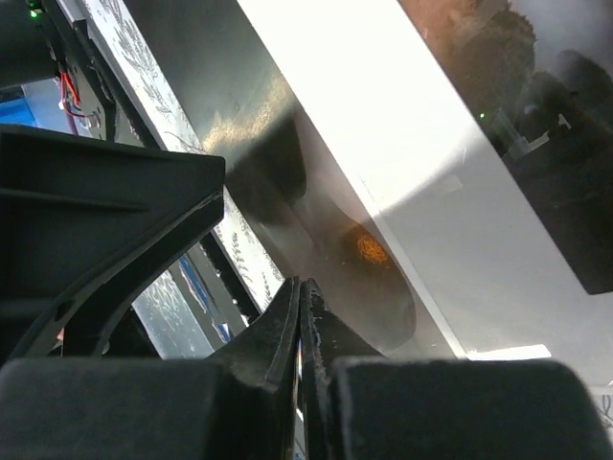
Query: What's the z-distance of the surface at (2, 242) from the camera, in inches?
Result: The depth is 5.4 in.
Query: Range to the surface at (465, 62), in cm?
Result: Roughly 9.3 cm.
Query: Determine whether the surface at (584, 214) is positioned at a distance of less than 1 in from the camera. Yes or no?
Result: no
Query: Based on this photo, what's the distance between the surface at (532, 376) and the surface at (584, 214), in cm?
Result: Around 6.9 cm, point to point.
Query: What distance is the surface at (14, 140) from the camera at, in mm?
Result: 141 mm, roughly.
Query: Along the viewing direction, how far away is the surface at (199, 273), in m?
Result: I'd say 0.337 m.
